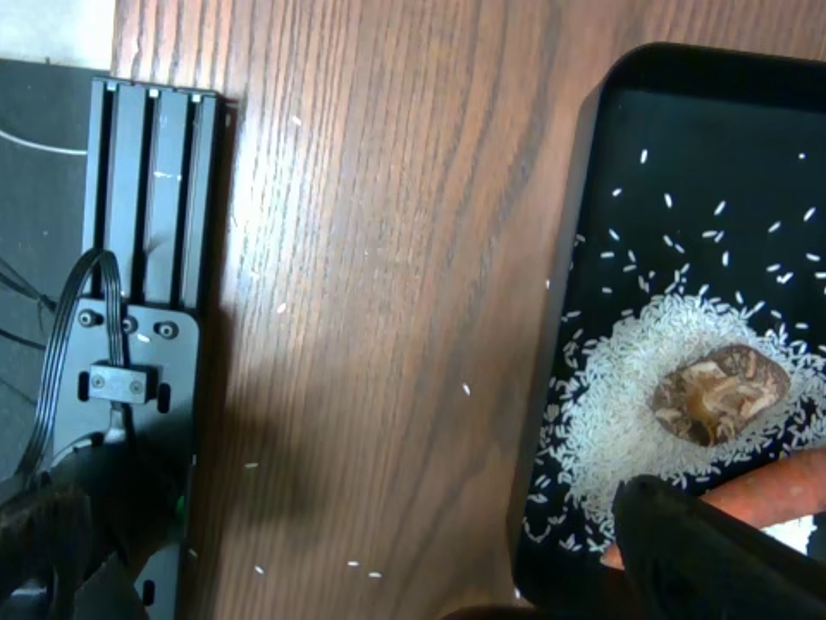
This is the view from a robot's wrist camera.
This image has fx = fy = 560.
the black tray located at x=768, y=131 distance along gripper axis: 21.3 centimeters.
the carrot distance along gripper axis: 14.2 centimeters.
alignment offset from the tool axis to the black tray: Right by 20.4 centimeters, up by 3.2 centimeters.
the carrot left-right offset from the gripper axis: Right by 23.2 centimeters.
